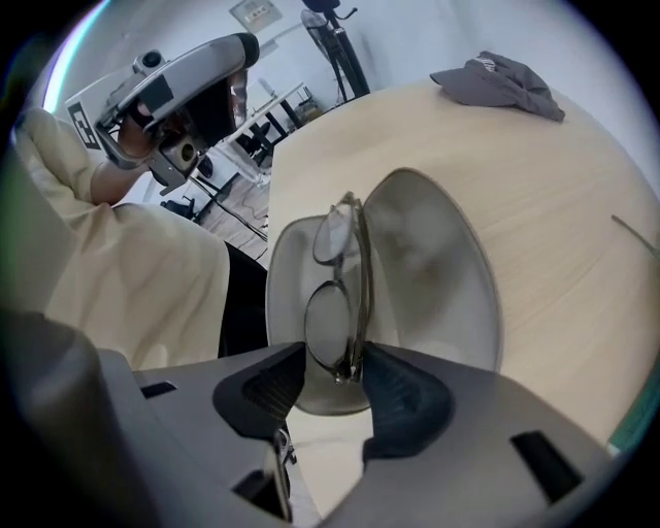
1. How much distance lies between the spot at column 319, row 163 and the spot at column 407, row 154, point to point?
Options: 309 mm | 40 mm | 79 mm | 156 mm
156 mm
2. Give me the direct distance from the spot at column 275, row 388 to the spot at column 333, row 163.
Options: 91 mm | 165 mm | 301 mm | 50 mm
301 mm
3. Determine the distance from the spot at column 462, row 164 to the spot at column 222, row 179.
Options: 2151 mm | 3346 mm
3346 mm
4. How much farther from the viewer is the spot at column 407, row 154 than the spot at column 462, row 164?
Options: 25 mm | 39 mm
39 mm
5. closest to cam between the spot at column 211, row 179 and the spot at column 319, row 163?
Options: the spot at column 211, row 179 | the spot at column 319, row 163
the spot at column 319, row 163
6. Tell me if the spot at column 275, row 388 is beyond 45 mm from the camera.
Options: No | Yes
Yes
